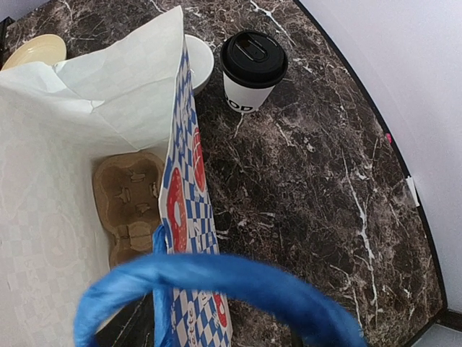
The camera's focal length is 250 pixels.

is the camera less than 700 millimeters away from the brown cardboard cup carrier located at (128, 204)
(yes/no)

Yes.

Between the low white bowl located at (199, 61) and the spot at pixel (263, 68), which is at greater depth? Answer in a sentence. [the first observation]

Of the low white bowl located at (199, 61) and the spot at pixel (263, 68), the one sitting further away is the low white bowl located at (199, 61).

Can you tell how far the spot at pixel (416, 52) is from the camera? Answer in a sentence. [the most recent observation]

The z-distance from the camera to the spot at pixel (416, 52) is 286 millimeters.

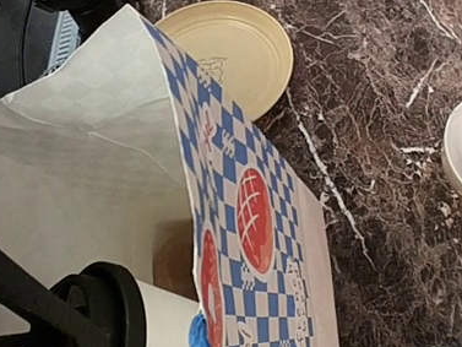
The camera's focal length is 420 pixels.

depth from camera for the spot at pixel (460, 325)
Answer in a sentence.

The spot at pixel (460, 325) appears at a camera distance of 351 millimeters.

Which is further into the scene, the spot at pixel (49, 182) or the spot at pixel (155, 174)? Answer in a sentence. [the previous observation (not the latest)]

Given the spot at pixel (49, 182) and the spot at pixel (155, 174), the farther one from the lens is the spot at pixel (155, 174).

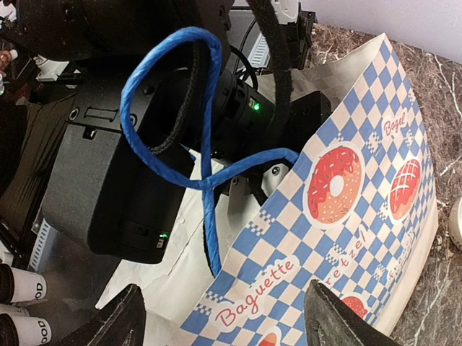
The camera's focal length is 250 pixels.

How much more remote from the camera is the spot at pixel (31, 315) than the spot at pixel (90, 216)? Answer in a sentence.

The camera's distance to the spot at pixel (31, 315) is greater than its distance to the spot at pixel (90, 216) by 335 millimeters.

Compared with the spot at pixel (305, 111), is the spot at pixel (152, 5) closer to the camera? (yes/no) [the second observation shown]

No.

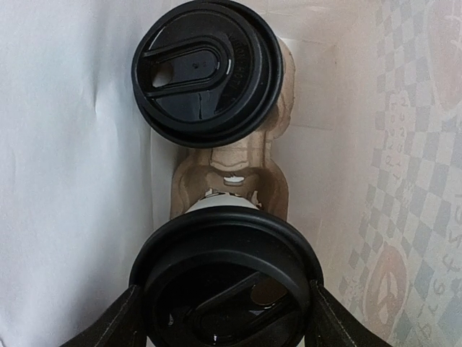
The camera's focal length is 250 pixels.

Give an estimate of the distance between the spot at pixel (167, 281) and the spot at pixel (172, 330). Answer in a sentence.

Going straight from the spot at pixel (167, 281) to the spot at pixel (172, 330) covers 26 millimeters.

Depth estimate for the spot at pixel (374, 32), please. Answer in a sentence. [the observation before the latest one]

Measured from the camera, the spot at pixel (374, 32) is 534 millimeters away.

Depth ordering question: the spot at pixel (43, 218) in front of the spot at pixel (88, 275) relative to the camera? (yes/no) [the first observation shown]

Yes.

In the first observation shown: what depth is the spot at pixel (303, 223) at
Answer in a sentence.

Measured from the camera, the spot at pixel (303, 223) is 362 millimeters away.

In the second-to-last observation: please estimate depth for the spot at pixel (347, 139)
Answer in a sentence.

From the lens, the spot at pixel (347, 139) is about 140 millimeters away.

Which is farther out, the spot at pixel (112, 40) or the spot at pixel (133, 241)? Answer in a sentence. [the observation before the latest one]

Of the spot at pixel (112, 40) and the spot at pixel (133, 241), the one farther from the camera is the spot at pixel (133, 241).

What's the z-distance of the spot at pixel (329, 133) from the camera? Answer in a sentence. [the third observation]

Seen from the camera, the spot at pixel (329, 133) lies at a depth of 135 millimeters.

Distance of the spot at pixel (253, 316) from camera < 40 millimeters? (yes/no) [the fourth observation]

No.

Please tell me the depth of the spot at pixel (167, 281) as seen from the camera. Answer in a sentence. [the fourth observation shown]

The camera is separated from the spot at pixel (167, 281) by 80 millimeters.

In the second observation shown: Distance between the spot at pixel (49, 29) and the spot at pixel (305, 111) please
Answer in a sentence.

The actual distance between the spot at pixel (49, 29) and the spot at pixel (305, 111) is close to 410 millimeters.

